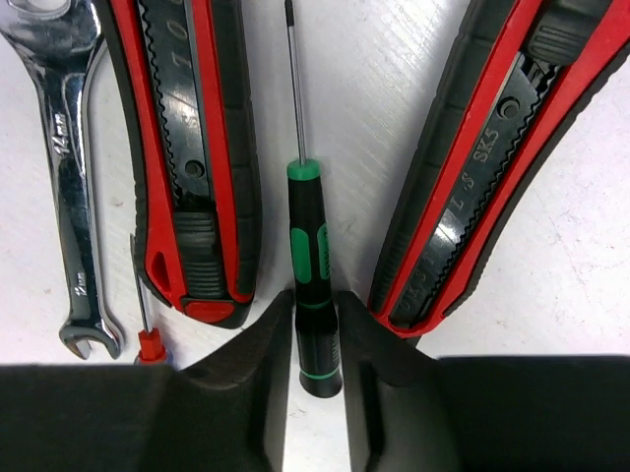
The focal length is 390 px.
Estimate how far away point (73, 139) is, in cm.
11.3
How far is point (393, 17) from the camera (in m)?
0.097
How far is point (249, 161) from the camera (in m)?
0.106
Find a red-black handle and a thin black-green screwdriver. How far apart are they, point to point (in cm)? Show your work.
Red-black handle: at (198, 245), depth ≈ 11.6 cm
Thin black-green screwdriver: at (316, 317), depth ≈ 13.7 cm
Difference in the image plane ≈ 4.4 cm
Depth difference = 13.7 − 11.6 = 2.1 cm
Straight-line distance = √(difference in the image plane² + depth difference²) = √(4.4² + 2.1²) = 4.9 cm
